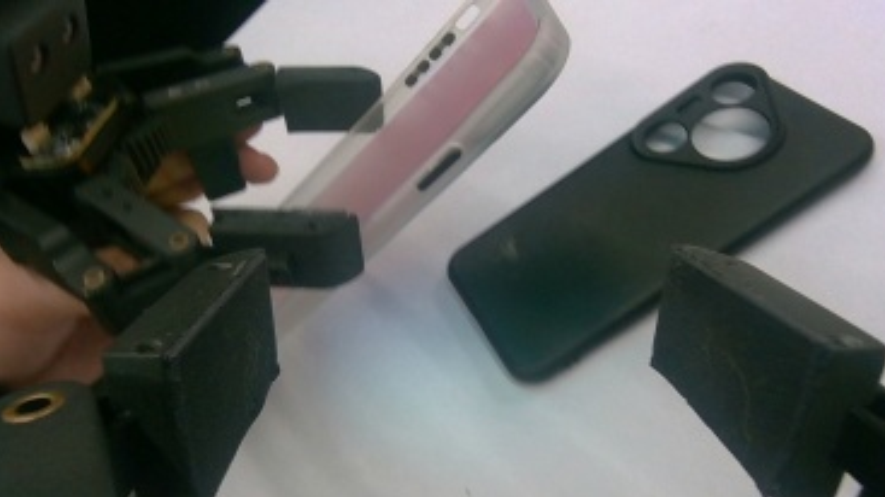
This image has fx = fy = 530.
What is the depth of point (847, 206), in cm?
19.6
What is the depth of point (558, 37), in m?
0.12
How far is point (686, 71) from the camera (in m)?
0.26
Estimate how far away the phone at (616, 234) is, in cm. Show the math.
Actual span ≈ 16.3 cm
Edges: (480, 326), (812, 102)
Apparent span = √((812 − 480)² + (326 − 102)²) = 400 px
Distance = focal length × actual span / apparent span = 530 × 16.3 / 400 = 21.6 cm
